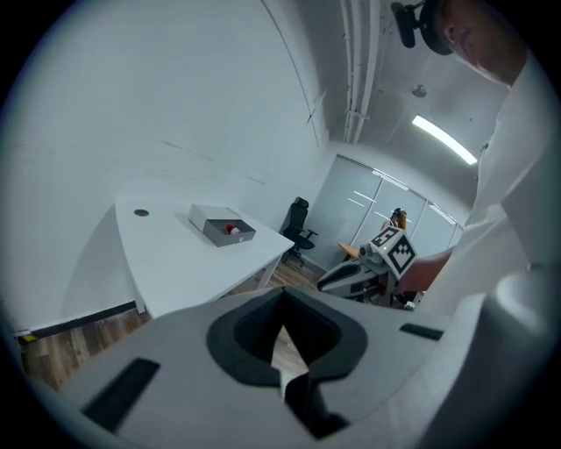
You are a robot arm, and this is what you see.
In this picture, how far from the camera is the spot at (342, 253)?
250.2 cm, roughly.
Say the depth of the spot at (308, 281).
It's about 193.7 cm away.
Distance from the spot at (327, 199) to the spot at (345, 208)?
The distance is about 40.3 cm.
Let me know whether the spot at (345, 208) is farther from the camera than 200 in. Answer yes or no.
no
